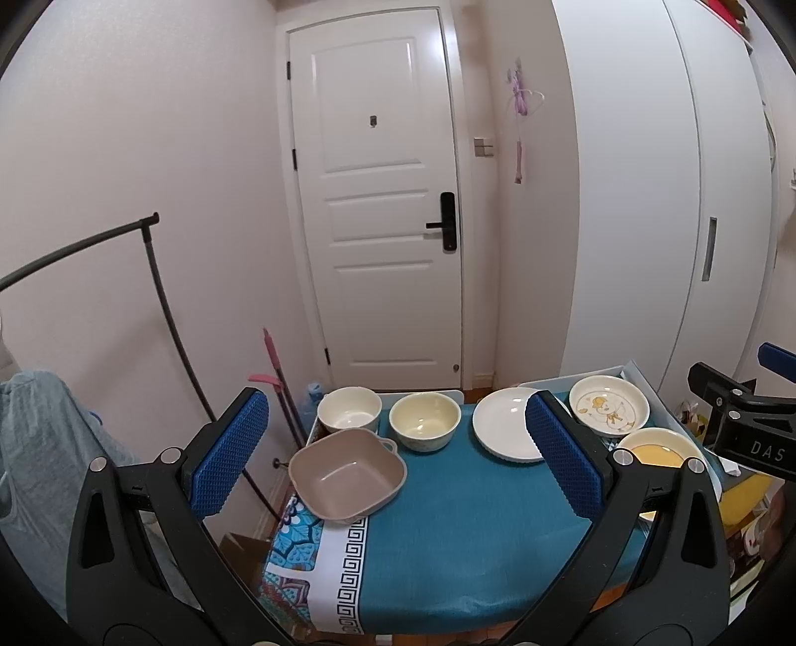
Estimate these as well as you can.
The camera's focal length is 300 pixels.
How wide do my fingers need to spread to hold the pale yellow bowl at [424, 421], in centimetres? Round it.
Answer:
My estimate is 11 centimetres.
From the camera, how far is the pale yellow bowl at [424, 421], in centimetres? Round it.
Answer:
The pale yellow bowl at [424, 421] sits about 49 centimetres away.
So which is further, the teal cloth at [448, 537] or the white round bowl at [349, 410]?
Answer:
the white round bowl
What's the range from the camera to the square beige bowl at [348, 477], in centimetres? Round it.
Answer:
Depth: 40 centimetres.
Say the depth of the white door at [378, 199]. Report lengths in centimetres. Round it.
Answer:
That's 126 centimetres.
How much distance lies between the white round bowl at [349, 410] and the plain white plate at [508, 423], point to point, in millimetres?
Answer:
Around 276 millimetres, point to point.
